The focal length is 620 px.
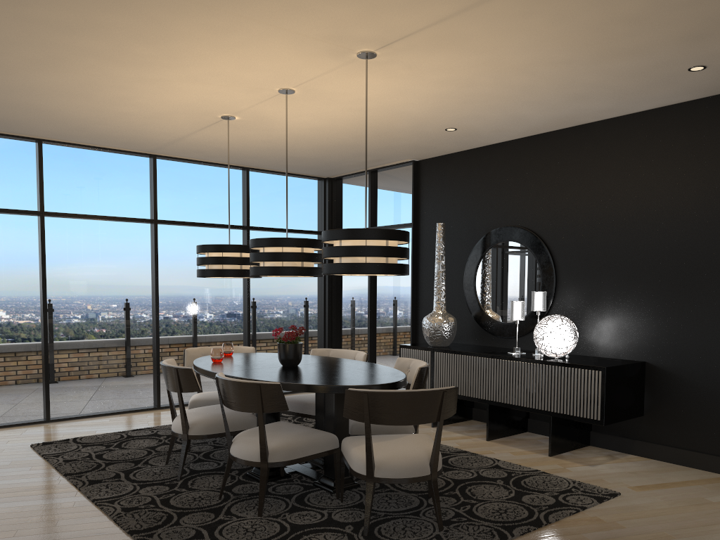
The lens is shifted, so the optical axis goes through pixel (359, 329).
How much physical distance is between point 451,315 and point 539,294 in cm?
100

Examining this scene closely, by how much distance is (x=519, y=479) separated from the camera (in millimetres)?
4321

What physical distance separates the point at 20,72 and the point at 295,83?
70.7 inches

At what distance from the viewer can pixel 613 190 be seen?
508cm

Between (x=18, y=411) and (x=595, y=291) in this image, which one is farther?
(x=18, y=411)

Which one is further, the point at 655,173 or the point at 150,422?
the point at 150,422

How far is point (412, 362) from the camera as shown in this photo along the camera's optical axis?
467cm

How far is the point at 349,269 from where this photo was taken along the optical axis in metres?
3.56

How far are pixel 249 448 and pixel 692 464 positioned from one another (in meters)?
3.31

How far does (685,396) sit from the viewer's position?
4.70m

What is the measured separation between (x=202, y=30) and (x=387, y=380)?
7.36ft

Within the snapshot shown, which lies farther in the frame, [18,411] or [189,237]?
[189,237]

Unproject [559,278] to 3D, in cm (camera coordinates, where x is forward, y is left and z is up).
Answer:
(550, -177, 45)

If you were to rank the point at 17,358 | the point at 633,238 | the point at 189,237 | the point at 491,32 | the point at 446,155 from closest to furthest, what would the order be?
the point at 491,32, the point at 633,238, the point at 17,358, the point at 446,155, the point at 189,237

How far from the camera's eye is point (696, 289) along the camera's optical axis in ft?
15.1

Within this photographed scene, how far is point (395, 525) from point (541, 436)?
103 inches

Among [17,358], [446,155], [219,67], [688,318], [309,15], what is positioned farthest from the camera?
[446,155]

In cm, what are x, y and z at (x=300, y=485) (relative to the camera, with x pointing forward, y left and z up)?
(415, 40, -104)

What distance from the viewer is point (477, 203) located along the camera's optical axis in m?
6.19

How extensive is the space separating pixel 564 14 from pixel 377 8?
0.96 meters

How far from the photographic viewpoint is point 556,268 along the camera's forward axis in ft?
18.1

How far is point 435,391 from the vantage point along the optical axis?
10.8ft

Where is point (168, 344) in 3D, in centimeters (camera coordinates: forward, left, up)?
(684, 211, -16)
